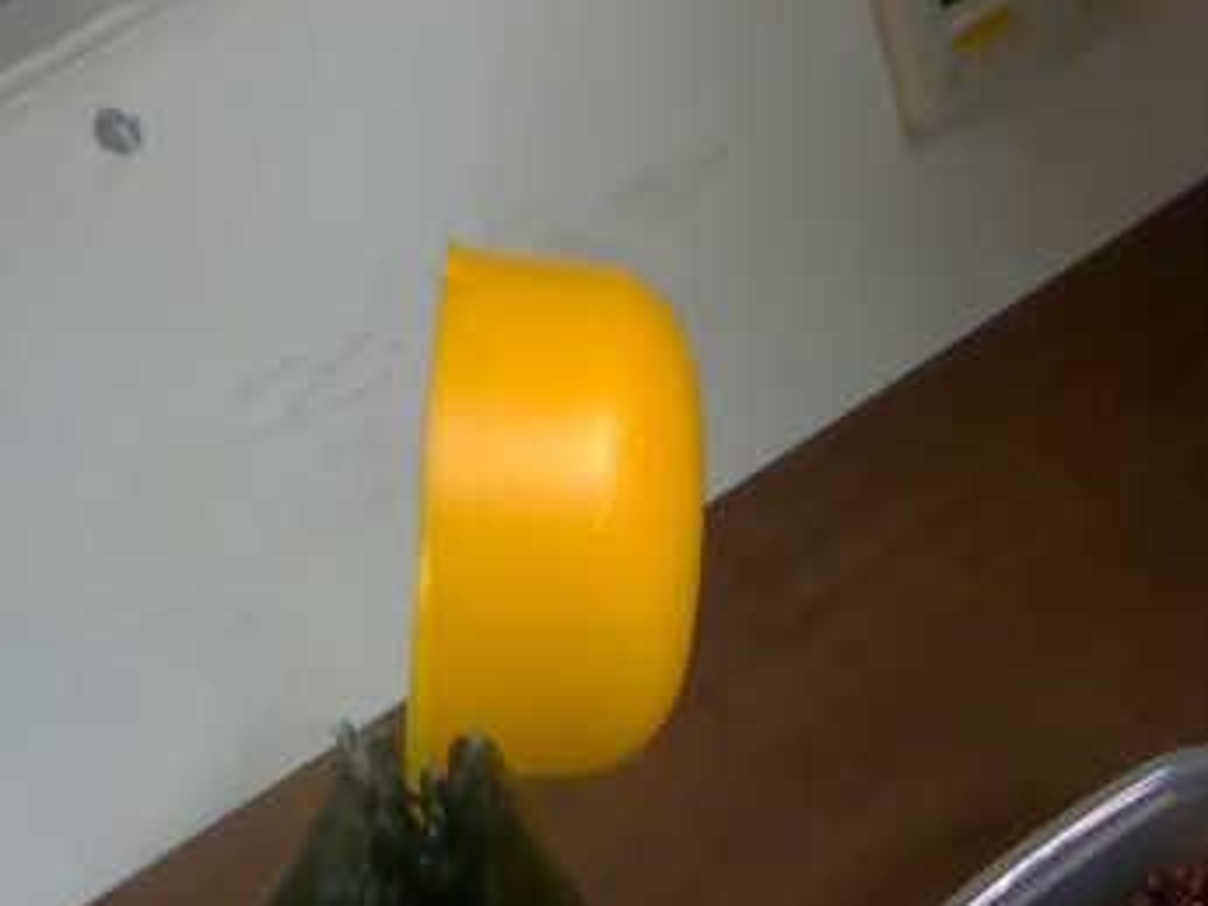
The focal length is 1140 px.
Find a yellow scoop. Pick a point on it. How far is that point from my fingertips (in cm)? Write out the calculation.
Where the fingertips would meet: at (435, 789), depth ≈ 9.5 cm
Yellow scoop: at (561, 519), depth ≈ 10.8 cm
Ahead = object depth − fingertip depth = 10.8 − 9.5 = 1.3 cm
Right of the fingertips ≈ 1.2 cm
Down from the fingertips ≈ -2.1 cm
Total distance = √(ahead² + right² + down²) = √(1.3² + 1.2² + (-2.1)²) = 2.7 cm
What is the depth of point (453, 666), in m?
0.11
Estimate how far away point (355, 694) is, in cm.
60.3
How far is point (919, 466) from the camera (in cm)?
59.0
